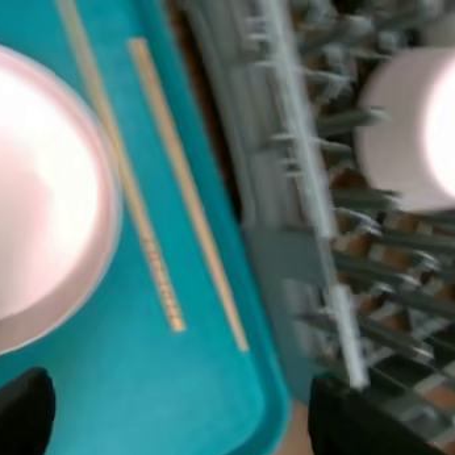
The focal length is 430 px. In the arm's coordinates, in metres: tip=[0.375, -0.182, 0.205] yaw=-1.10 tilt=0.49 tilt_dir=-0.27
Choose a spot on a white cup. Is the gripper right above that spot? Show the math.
White cup: at (449, 151)
Going straight down, the gripper lands at: (80, 258)
Error right in the image ≈ 0.212 m
Error up in the image ≈ 0.070 m
Image right, in the arm's axes = (cos(yaw), sin(yaw)) = (cos(-1.10), sin(-1.10)) = (0.454, -0.891)
Image up, in the arm's axes = (-sin(yaw), cos(yaw)) = (0.891, 0.454)
Move = error right × image right + error up × image up = 0.212 × (0.454, -0.891) + 0.070 × (0.891, 0.454) = (0.159, -0.157) m
New position = tip + move = (0.375, -0.182) + (0.159, -0.157) = (0.534, -0.339) m
Distance to move = √(0.159² + (-0.157)²) = 0.223 m
Lined up (within 0.02 m)? 0.223 ≥ 0.02, so no
